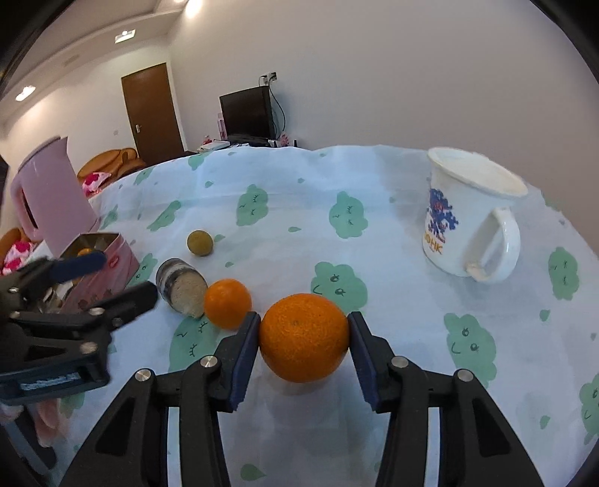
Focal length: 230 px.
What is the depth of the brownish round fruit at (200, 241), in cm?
23.9
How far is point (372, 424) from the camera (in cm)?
10.3
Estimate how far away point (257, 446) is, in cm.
9.7
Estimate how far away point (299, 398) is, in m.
0.12
